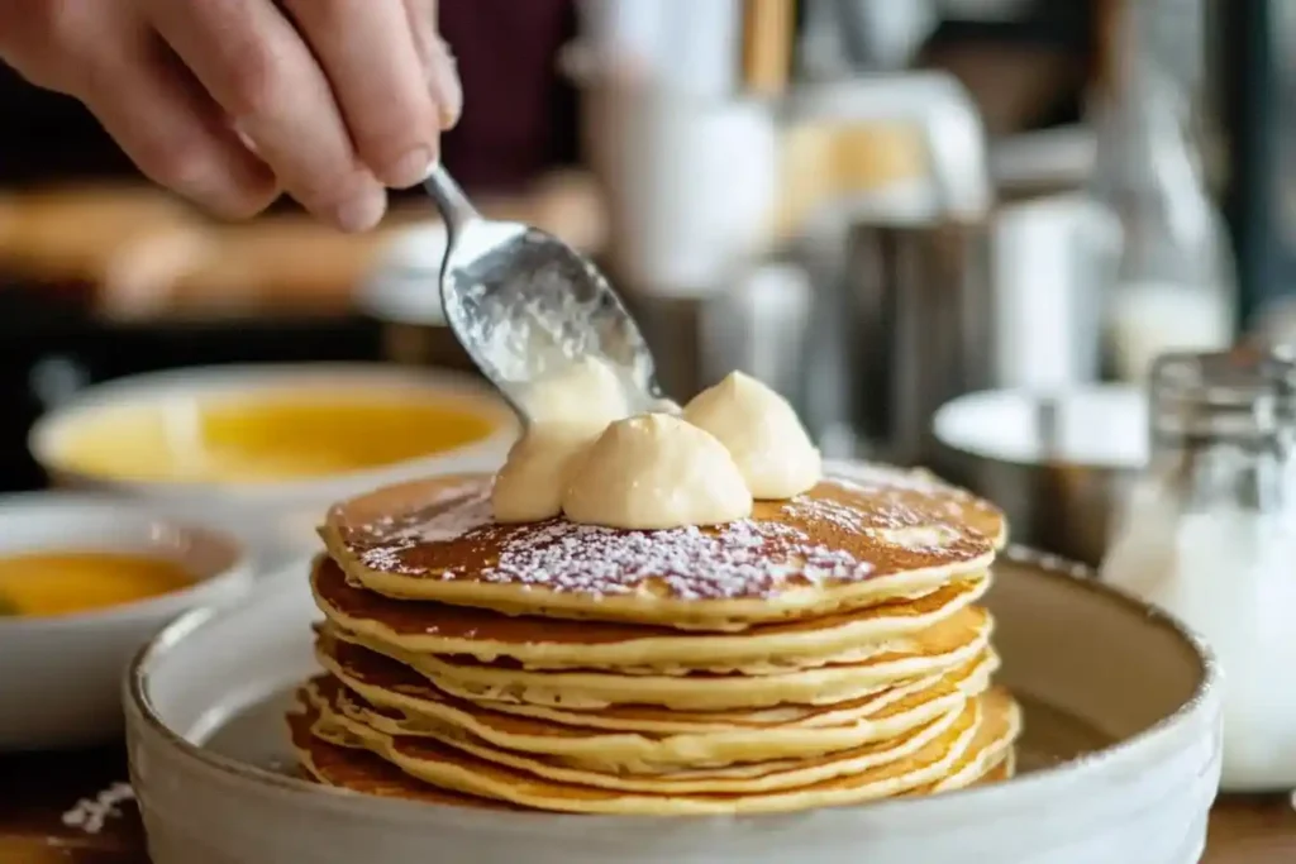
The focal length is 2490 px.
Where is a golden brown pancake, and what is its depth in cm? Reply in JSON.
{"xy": [391, 779], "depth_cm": 51.0}
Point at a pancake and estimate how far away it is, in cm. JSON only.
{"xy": [667, 562], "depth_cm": 49.9}
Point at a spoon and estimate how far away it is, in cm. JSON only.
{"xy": [533, 304], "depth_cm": 60.2}
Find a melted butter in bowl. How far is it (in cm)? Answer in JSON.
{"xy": [270, 434], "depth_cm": 85.3}
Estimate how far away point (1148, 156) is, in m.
1.003
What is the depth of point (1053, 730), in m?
0.570
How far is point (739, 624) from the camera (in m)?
0.487
